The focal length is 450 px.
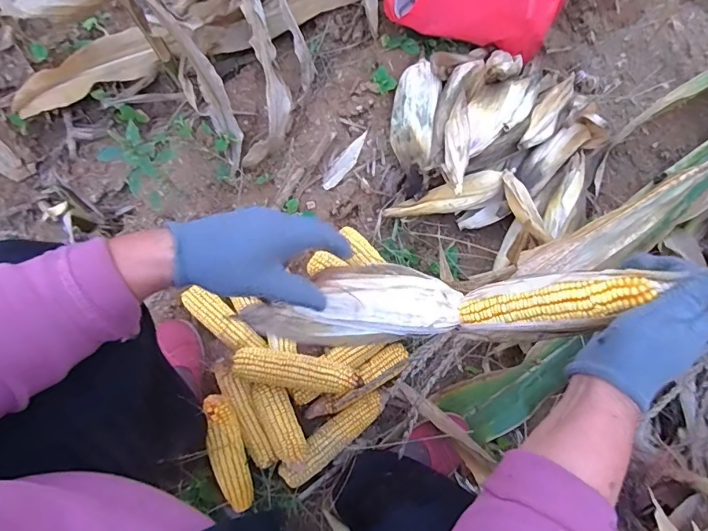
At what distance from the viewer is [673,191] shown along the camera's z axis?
0.636 meters

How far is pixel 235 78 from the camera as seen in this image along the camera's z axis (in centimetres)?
95.0

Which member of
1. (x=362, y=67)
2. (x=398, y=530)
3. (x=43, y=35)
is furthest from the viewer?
(x=43, y=35)

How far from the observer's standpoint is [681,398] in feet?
1.862

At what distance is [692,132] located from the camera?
82.1 cm

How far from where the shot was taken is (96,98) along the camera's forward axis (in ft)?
3.580

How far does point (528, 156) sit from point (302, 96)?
0.444 meters

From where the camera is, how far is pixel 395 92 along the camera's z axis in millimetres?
815

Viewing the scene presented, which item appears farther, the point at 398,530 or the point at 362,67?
the point at 362,67

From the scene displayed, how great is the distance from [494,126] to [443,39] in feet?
0.814

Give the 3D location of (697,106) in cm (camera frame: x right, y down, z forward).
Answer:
(67.3, -31.1, 82.9)

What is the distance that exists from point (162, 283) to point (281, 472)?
1.579 ft

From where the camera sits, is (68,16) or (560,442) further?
(68,16)

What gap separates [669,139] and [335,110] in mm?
647

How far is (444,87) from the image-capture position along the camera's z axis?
80.0 cm

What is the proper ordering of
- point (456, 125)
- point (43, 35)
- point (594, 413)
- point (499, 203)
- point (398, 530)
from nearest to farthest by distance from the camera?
point (594, 413)
point (398, 530)
point (456, 125)
point (499, 203)
point (43, 35)

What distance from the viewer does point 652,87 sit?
857 mm

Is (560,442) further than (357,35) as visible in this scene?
No

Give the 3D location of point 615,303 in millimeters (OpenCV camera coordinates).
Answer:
(215, 32, 354)

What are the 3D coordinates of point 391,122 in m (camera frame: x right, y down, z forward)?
(0.067, -0.252, 0.795)

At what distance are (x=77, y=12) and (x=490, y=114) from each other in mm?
677

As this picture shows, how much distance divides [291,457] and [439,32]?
76.6 cm

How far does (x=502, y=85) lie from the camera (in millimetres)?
749
